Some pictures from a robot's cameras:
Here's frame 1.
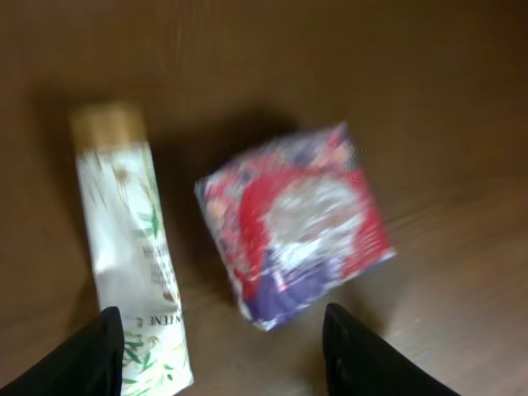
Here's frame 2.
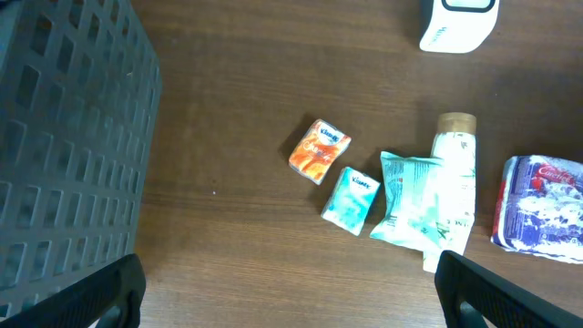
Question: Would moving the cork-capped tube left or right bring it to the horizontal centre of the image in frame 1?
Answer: right

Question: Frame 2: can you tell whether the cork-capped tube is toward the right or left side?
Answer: right

